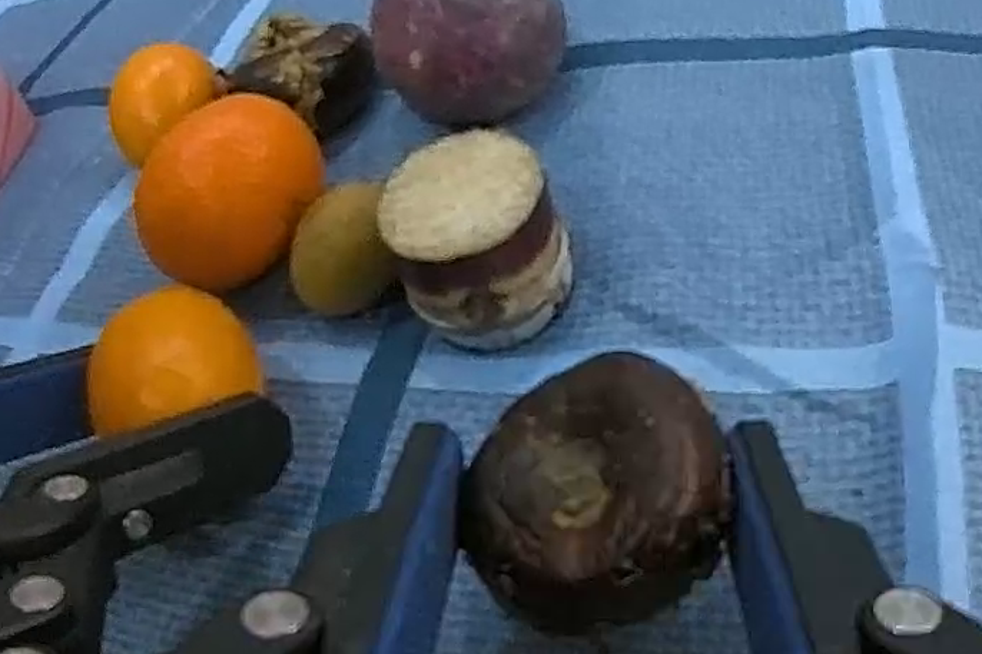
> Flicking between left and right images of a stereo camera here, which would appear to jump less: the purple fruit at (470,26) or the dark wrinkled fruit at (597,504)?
the purple fruit
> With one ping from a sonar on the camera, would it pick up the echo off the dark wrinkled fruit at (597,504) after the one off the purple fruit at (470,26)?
no
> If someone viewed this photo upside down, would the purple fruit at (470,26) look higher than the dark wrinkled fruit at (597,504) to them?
no
